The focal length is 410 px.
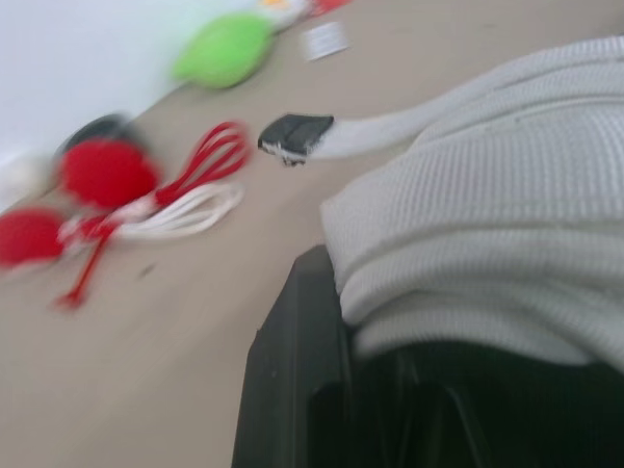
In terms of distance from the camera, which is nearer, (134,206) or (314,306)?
(314,306)

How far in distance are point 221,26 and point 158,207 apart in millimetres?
260

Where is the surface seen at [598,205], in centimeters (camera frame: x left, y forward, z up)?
(-4.9, 6.9, 0.5)

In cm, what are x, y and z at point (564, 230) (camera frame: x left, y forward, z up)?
(-4.3, 6.8, 0.1)

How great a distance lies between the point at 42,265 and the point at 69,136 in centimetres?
19.1

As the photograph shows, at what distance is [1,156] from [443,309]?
1.748 feet

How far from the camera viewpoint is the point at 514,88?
6.7 cm

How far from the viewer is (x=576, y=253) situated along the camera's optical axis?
0.221ft

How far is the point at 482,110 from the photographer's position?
0.234 feet

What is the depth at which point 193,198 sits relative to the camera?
1.055 ft

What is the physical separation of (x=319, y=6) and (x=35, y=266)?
0.42 meters

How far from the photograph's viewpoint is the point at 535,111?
0.07m

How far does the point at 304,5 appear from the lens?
19.22 inches

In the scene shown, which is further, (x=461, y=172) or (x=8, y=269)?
(x=8, y=269)

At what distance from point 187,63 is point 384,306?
48.8cm

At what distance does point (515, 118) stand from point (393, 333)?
0.131 ft

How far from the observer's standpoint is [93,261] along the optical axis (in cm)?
33.4

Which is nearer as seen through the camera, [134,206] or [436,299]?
[436,299]

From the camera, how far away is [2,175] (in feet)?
1.47

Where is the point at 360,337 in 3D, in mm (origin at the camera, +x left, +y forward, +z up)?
(-7, 60, -15)

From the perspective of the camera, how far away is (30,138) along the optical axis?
17.84 inches
